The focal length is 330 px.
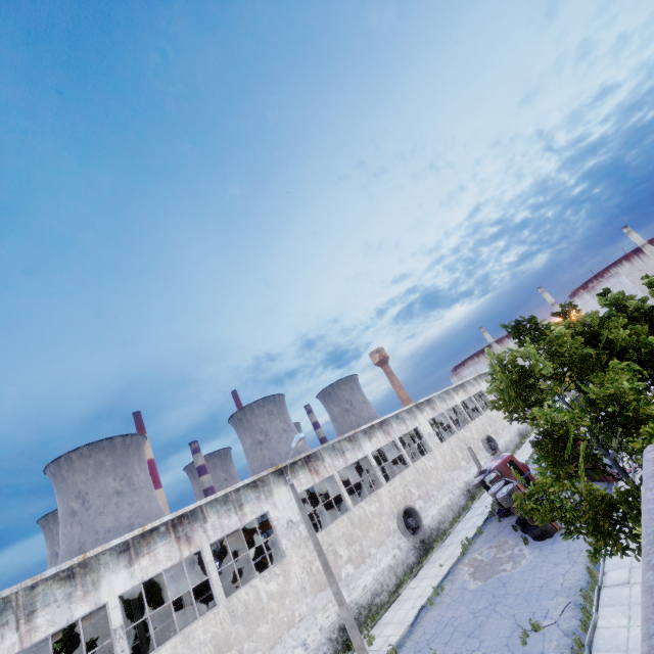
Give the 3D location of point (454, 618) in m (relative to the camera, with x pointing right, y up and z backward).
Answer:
(5.91, -13.56, -15.20)

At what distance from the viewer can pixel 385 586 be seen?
20.9 m

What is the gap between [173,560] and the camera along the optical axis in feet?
51.5

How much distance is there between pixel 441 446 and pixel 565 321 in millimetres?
18235

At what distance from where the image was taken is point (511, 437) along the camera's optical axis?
41875mm

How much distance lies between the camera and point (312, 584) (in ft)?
60.8

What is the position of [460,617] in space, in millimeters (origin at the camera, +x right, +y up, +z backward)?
(6130, -13364, -15031)

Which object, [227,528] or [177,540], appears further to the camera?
[227,528]

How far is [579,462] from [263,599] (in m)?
16.8

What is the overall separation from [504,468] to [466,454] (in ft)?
36.2

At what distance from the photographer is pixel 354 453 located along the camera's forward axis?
2586cm

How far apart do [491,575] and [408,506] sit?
8.27 metres

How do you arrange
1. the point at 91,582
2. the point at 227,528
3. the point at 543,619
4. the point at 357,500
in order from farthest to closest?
the point at 357,500
the point at 227,528
the point at 91,582
the point at 543,619

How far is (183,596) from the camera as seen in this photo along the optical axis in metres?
17.3

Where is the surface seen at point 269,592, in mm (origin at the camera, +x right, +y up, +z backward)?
(-3026, -13900, -17141)

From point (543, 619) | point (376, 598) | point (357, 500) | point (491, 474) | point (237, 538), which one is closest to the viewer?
point (543, 619)

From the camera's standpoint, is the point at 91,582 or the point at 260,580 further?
the point at 260,580

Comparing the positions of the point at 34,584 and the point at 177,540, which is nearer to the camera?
the point at 34,584

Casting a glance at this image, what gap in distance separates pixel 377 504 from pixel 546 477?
59.8ft

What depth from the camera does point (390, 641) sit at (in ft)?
53.2

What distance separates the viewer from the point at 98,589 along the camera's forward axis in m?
13.8

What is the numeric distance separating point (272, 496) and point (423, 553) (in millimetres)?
12698

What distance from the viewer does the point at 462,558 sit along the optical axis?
67.4 ft
